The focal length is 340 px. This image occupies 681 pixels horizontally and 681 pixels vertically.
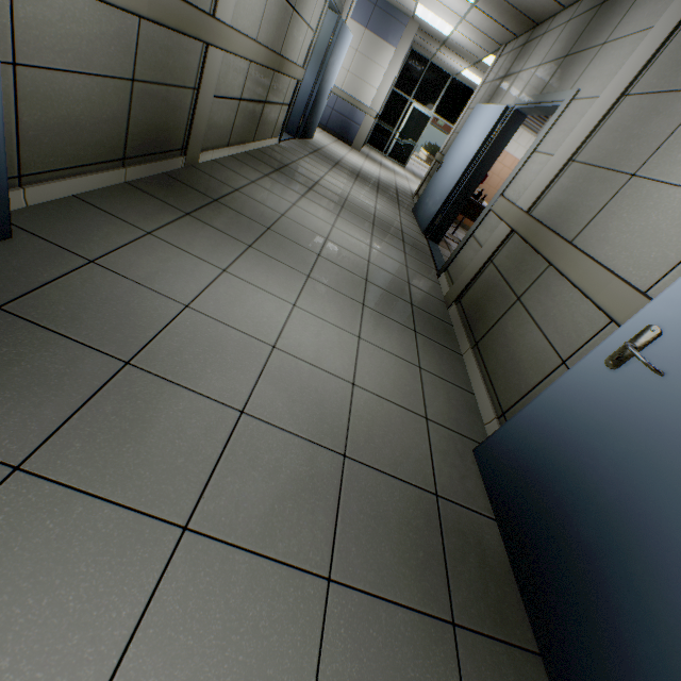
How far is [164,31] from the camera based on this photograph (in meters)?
2.18

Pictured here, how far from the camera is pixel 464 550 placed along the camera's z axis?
1.48 metres

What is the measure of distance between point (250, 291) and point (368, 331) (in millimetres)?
886

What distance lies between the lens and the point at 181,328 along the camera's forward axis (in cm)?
167

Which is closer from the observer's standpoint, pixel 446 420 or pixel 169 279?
pixel 169 279

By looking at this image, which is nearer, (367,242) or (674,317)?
(674,317)

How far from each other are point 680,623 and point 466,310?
2.61 m

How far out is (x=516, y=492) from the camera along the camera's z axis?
1.61 m

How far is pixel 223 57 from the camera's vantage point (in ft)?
9.89

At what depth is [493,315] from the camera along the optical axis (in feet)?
9.32

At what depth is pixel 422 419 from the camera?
6.64 feet

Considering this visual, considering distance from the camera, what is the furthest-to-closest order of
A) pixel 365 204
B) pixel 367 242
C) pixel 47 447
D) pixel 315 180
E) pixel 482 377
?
pixel 365 204 > pixel 315 180 > pixel 367 242 > pixel 482 377 > pixel 47 447

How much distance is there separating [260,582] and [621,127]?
3.45 m

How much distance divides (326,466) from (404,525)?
0.41 meters

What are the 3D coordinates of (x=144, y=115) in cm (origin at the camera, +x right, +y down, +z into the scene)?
(-136, -156, 236)

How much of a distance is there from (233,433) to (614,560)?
1.43 m

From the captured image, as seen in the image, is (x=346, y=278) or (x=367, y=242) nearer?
(x=346, y=278)

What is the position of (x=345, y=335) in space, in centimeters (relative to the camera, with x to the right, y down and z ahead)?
(3, -3, 232)

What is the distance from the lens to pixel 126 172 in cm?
243

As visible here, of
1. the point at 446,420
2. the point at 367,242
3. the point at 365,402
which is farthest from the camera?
the point at 367,242

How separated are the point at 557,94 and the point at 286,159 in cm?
361

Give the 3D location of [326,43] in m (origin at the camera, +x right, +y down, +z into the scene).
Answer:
(-0.26, -5.32, 6.09)

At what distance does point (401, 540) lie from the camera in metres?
1.37
